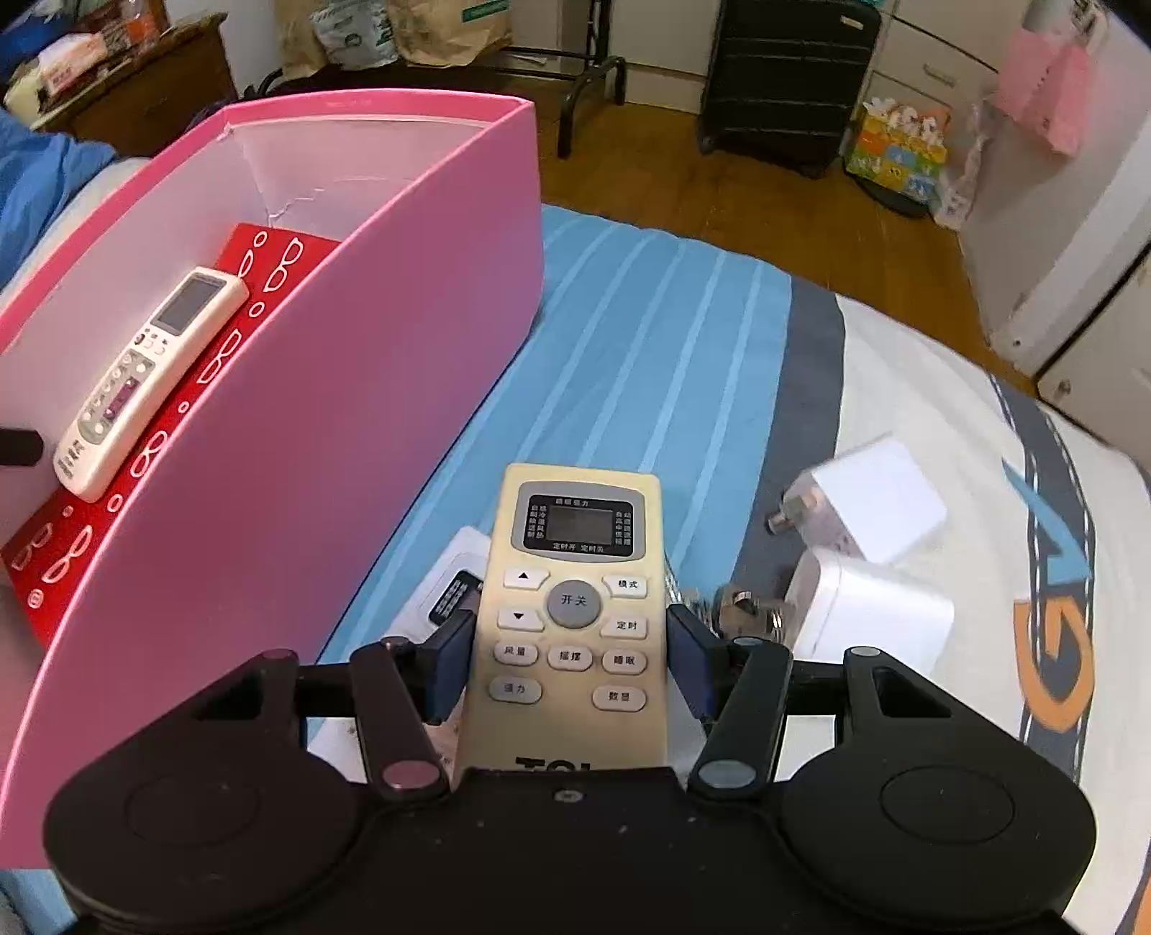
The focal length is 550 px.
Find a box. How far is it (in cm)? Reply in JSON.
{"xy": [324, 432], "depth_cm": 14.0}
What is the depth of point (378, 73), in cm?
116.2
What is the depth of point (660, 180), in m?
1.014
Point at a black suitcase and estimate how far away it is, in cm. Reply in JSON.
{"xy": [785, 87], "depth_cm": 87.1}
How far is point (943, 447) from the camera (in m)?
0.235
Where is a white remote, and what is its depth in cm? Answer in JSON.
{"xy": [144, 375], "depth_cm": 21.3}
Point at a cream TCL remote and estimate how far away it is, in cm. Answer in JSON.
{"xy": [576, 590], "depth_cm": 13.5}
